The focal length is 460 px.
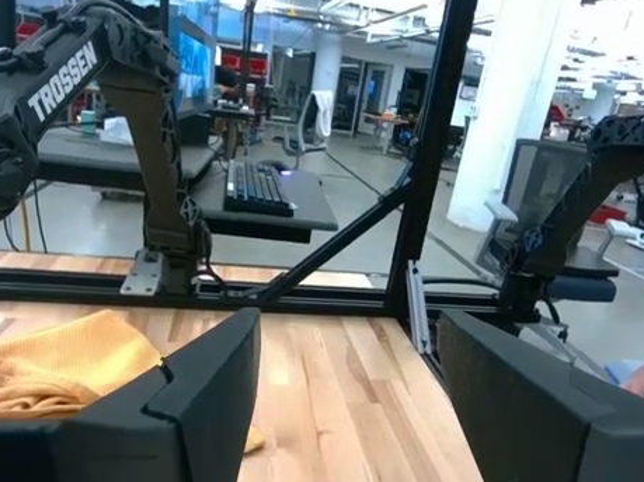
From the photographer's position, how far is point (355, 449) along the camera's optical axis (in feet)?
1.550

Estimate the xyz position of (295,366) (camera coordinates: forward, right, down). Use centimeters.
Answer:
(59.5, -3.5, 16.5)

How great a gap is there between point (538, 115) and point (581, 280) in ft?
7.702

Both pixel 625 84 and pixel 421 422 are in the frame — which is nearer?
pixel 421 422

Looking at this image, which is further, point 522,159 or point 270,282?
point 522,159

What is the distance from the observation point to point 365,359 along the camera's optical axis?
0.635 meters

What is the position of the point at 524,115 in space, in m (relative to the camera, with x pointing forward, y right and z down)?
(3.657, 1.606, -0.999)

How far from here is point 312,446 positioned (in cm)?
46.5

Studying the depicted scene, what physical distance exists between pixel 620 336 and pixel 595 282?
116.1 cm

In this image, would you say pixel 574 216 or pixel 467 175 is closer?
pixel 574 216

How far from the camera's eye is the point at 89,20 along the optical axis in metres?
0.371

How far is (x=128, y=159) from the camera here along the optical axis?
957 mm

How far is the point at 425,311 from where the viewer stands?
2.526 ft

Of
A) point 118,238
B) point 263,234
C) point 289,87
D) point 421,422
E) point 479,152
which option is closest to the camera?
point 421,422

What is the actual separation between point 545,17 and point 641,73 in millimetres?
1559

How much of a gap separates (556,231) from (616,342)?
93.92 inches

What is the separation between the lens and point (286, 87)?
187.82 inches

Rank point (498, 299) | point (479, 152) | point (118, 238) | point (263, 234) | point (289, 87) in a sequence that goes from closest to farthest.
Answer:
point (498, 299) < point (263, 234) < point (118, 238) < point (479, 152) < point (289, 87)

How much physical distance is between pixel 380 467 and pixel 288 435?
0.100 m

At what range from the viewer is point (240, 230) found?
3.208 feet

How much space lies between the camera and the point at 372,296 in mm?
794

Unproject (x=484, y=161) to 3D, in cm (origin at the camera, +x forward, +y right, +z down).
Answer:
(382.1, 135.2, -66.0)
